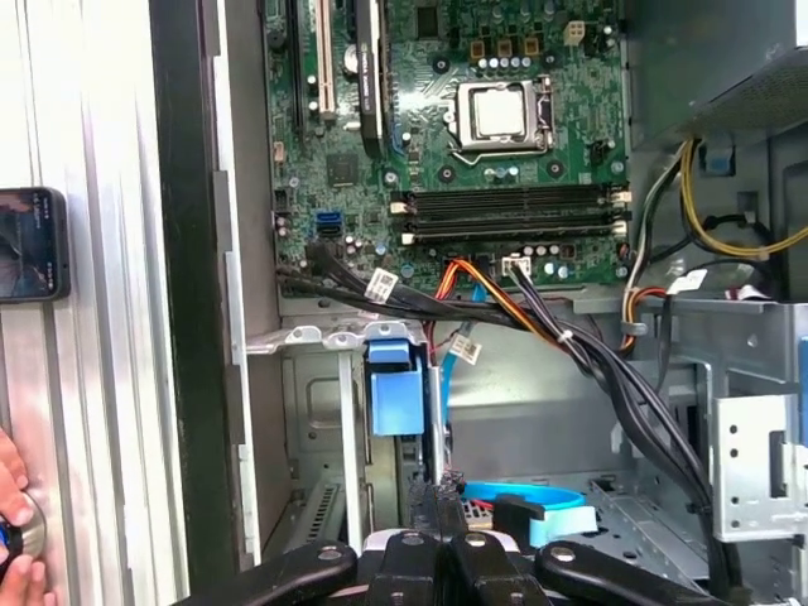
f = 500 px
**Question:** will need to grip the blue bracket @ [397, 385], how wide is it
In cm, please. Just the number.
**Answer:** 2.1

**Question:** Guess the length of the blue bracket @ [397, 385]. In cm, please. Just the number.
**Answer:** 4.0

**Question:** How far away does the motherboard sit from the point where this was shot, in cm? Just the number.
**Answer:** 34.1

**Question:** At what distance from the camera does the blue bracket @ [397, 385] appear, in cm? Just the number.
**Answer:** 20.7

